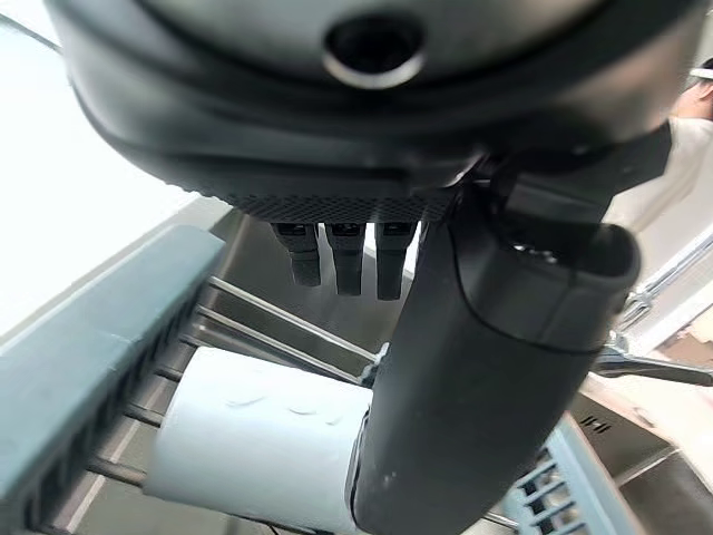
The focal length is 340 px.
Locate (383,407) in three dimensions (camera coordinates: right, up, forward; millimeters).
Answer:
(3, -31, 84)

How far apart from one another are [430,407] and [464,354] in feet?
0.05

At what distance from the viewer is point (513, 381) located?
0.06m

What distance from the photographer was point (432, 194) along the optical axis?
66 mm

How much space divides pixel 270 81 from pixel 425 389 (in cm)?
6.2

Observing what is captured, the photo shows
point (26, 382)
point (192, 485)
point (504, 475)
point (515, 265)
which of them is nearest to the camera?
point (515, 265)

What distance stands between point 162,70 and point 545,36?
52 millimetres

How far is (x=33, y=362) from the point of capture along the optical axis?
10.3 cm

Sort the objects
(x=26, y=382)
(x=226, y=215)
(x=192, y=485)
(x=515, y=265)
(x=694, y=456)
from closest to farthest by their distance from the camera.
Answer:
(x=515, y=265)
(x=26, y=382)
(x=192, y=485)
(x=226, y=215)
(x=694, y=456)

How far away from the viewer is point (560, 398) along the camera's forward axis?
2.48 inches

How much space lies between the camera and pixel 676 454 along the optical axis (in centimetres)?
45.7

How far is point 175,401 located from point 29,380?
2.10 inches

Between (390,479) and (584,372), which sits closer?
(584,372)

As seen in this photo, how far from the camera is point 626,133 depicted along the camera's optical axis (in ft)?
0.17

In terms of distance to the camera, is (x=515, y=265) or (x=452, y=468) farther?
(x=452, y=468)

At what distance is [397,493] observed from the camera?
87 mm

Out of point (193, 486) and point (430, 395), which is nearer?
point (430, 395)

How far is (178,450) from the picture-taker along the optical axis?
13.9 centimetres

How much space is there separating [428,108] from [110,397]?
0.14 m

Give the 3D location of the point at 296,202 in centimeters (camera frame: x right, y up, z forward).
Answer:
(-1.7, 1.9, 7.8)

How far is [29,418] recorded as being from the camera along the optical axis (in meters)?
0.09

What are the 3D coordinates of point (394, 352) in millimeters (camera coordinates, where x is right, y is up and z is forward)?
(5, -17, 79)

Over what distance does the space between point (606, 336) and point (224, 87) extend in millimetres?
73
